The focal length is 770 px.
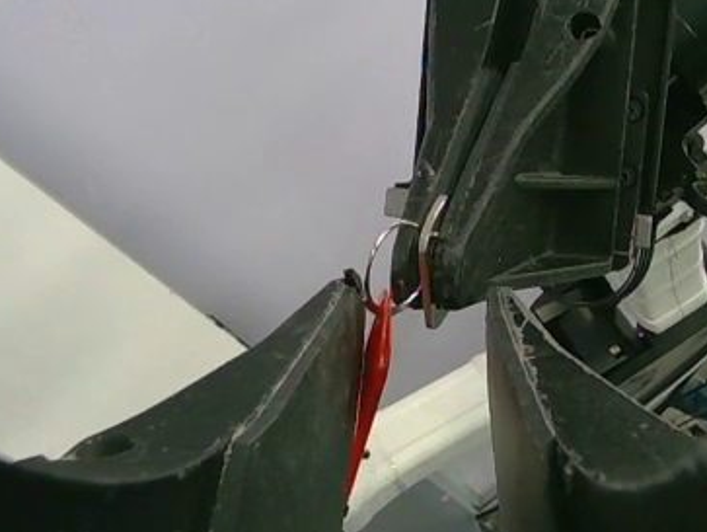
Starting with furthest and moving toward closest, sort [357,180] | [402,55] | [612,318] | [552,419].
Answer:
[357,180] → [402,55] → [612,318] → [552,419]

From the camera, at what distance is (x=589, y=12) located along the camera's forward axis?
17.7 centimetres

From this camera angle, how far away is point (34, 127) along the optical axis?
0.828 metres

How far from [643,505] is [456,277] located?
4.21 inches

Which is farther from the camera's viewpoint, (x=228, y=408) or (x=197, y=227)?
(x=197, y=227)

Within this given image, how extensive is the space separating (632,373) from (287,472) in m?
0.491

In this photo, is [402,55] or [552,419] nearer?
[552,419]

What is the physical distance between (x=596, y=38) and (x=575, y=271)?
0.189 feet

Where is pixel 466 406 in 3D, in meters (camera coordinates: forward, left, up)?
(0.548, -0.081, -0.099)

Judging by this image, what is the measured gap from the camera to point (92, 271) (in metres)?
0.768

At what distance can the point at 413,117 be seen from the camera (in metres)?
0.723

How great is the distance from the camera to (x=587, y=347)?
541 millimetres

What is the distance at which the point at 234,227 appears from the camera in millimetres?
820

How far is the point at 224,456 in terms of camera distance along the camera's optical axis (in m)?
0.071

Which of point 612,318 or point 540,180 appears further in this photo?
point 612,318

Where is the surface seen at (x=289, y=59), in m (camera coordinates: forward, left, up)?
(0.729, 0.060, 0.197)

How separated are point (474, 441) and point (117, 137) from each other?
0.490 meters

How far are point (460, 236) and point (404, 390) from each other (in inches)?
29.14

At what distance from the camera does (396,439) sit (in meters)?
0.539

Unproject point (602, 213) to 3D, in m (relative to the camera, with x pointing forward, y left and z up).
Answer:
(0.199, -0.067, 0.014)

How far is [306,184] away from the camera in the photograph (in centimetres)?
78.0

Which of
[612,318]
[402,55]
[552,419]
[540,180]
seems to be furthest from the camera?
[402,55]

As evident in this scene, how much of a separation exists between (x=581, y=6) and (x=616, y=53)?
0.83 inches
